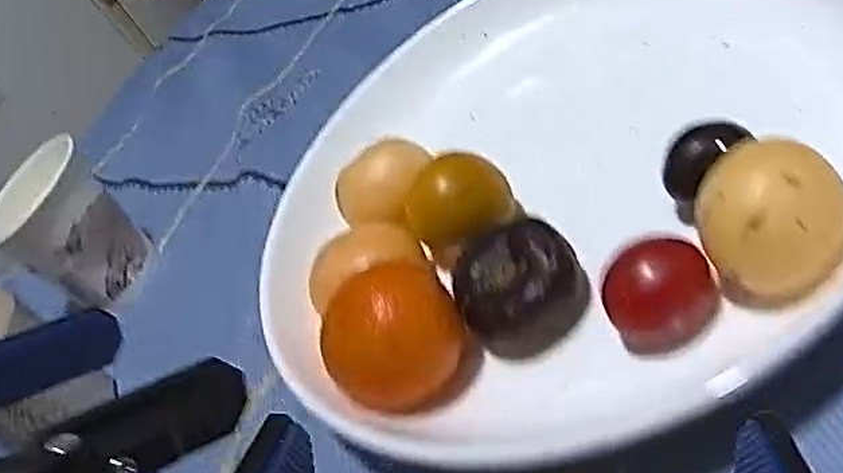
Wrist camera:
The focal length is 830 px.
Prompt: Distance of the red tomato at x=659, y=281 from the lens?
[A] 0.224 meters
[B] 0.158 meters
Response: A

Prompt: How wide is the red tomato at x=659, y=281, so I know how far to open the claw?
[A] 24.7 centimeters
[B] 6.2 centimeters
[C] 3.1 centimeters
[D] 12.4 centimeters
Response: C

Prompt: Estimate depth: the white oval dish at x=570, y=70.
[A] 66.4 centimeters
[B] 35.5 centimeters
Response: B

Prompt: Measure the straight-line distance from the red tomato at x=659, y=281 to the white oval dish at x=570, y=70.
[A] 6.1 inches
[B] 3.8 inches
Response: A

